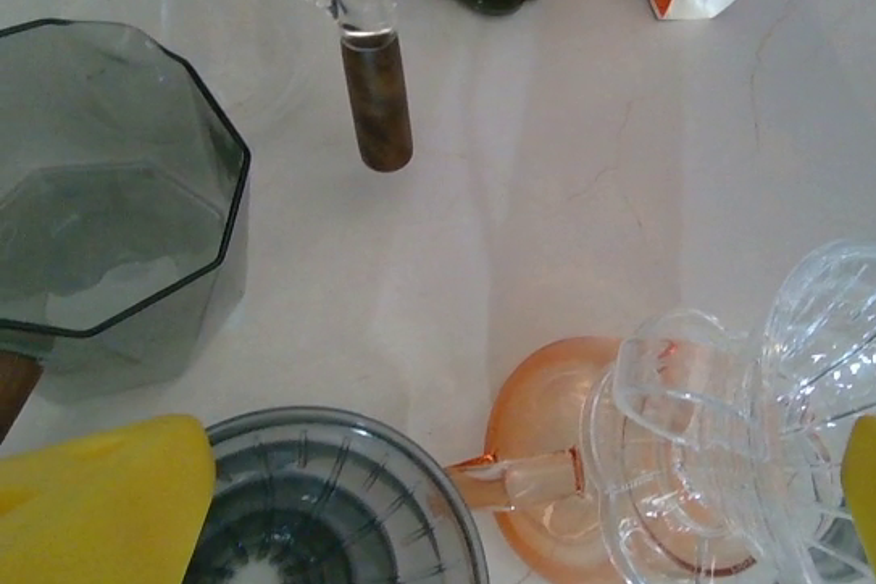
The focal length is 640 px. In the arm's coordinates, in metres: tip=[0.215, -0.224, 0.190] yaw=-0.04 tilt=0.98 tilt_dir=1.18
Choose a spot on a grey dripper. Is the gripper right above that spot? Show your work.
Grey dripper: pixel (333, 520)
Going straight down, the gripper lands at: (353, 480)
Offset right in the picture ~ 0.000 m
Offset up in the picture ~ -0.010 m
Picture right, in the arm's axes = (cos(yaw), sin(yaw)) = (cos(-0.04), sin(-0.04)) = (0.999, -0.040)
Picture up, in the arm's axes = (-sin(yaw), cos(yaw)) = (0.040, 0.999)
Move = offset right * picture right + offset up * picture up = 0.000 * (0.999, -0.040) + (-0.010) * (0.040, 0.999) = (0.000, -0.010) m
New position = tip + move = (0.215, -0.224) + (0.000, -0.010) = (0.215, -0.234) m
Distance to move = sqrt(0.000**2 + (-0.010)**2) = 0.010 m
Lined up (within 0.02 m)? 0.010 < 0.02, so yes
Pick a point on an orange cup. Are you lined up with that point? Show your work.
Orange cup: pixel (550, 421)
Going straight down, the gripper lands at: (353, 480)
Offset right in the picture ~ 0.099 m
Offset up in the picture ~ 0.029 m
Picture right, in the arm's axes = (cos(yaw), sin(yaw)) = (cos(-0.04), sin(-0.04)) = (0.999, -0.040)
Picture up, in the arm's axes = (-sin(yaw), cos(yaw)) = (0.040, 0.999)
Move = offset right * picture right + offset up * picture up = 0.099 * (0.999, -0.040) + 0.029 * (0.040, 0.999) = (0.100, 0.025) m
New position = tip + move = (0.215, -0.224) + (0.100, 0.025) = (0.315, -0.199) m
Distance to move = sqrt(0.100**2 + 0.025**2) = 0.103 m
Lined up (within 0.02 m)? 0.103 >= 0.02, so no
